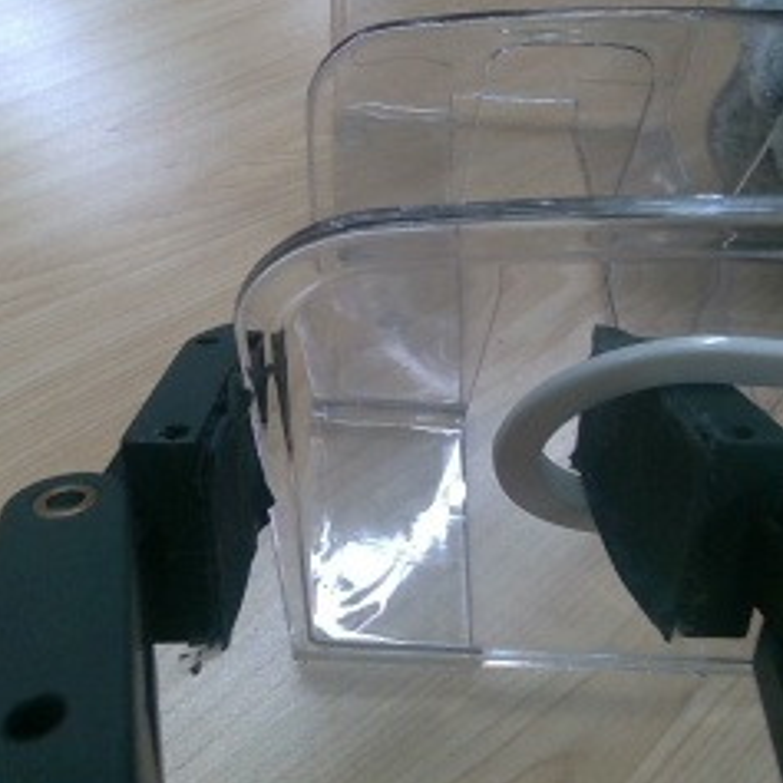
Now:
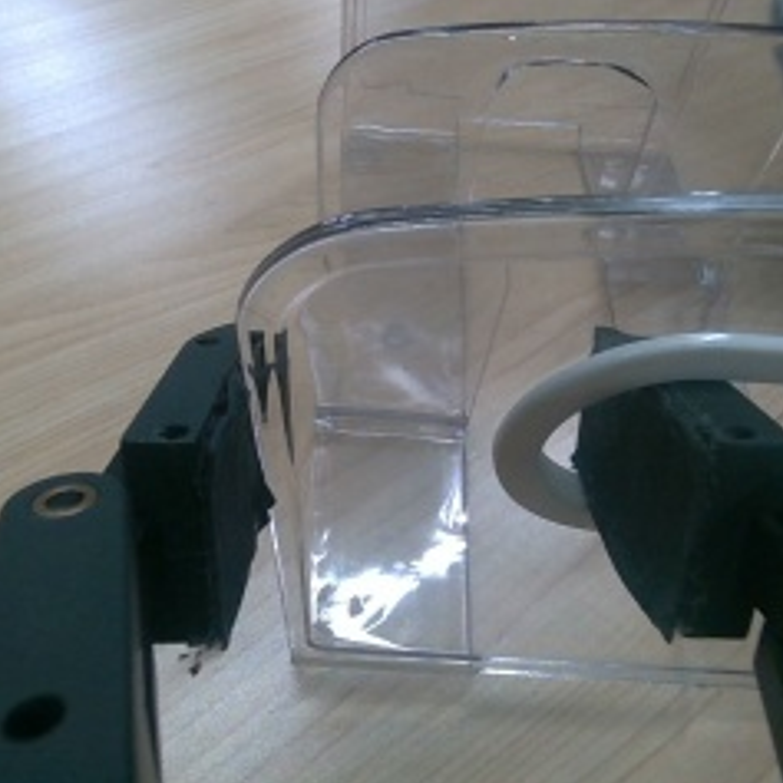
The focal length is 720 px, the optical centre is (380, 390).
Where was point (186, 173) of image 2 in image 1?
[148, 135]
